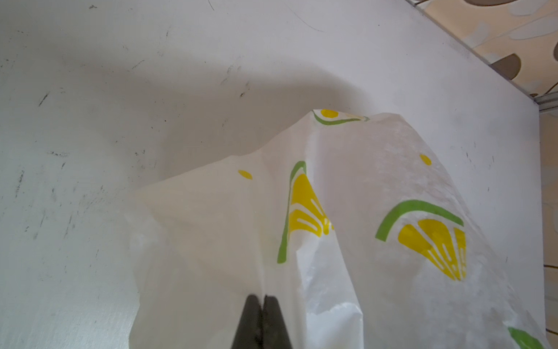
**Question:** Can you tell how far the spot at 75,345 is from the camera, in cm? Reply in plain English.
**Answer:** The range from the camera to the spot at 75,345 is 19.1 cm.

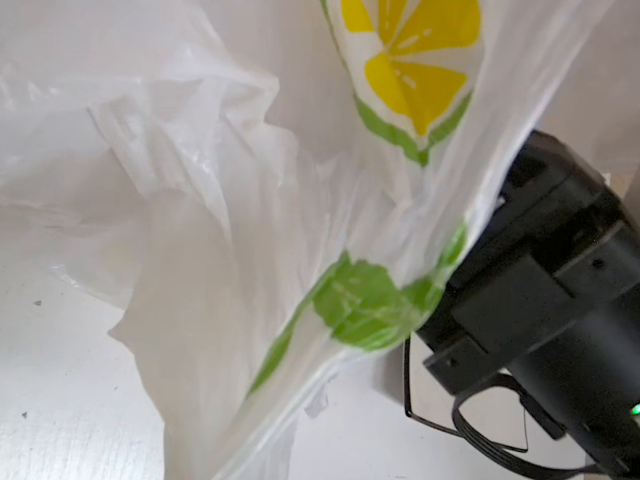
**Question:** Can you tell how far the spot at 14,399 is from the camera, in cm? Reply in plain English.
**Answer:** The range from the camera to the spot at 14,399 is 17.6 cm.

